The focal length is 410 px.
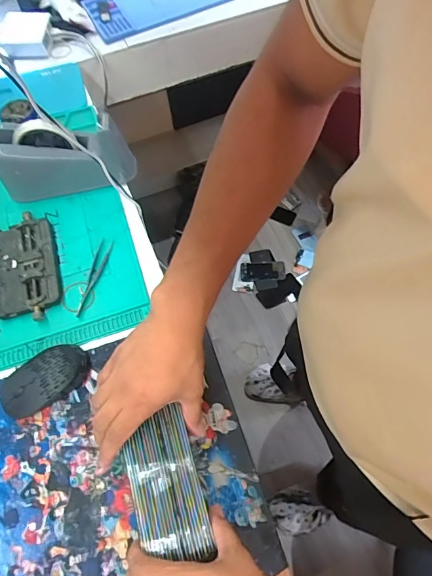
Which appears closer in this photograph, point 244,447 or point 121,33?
point 244,447

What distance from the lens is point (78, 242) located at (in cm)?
63.0

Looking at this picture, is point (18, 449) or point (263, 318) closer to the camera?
point (18, 449)

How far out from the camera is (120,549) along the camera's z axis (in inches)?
17.59

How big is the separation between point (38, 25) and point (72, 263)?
24.74 inches

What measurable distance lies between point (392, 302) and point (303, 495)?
3.339ft

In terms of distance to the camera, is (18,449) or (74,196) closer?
(18,449)

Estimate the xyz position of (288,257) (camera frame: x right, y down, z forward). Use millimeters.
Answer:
(258, -111, 1454)

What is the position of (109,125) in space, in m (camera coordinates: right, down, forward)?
(-0.157, -0.241, 0.599)

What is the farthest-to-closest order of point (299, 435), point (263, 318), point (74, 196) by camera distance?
point (263, 318) → point (299, 435) → point (74, 196)

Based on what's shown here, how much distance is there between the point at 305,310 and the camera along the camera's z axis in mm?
341

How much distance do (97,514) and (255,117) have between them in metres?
0.444

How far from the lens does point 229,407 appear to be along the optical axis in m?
0.507

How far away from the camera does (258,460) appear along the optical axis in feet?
3.821

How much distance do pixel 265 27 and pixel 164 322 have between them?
859 millimetres

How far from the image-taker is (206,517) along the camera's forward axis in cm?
39.5

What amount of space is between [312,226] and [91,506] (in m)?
1.211

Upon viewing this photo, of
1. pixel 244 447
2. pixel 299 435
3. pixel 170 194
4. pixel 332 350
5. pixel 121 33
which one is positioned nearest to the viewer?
pixel 332 350

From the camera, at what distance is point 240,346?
1317mm

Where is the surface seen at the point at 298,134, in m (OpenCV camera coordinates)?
(0.074, -0.138, 0.362)

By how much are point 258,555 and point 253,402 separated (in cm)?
80.7

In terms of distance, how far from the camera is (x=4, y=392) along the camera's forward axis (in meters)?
0.516

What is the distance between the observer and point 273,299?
4.512 feet
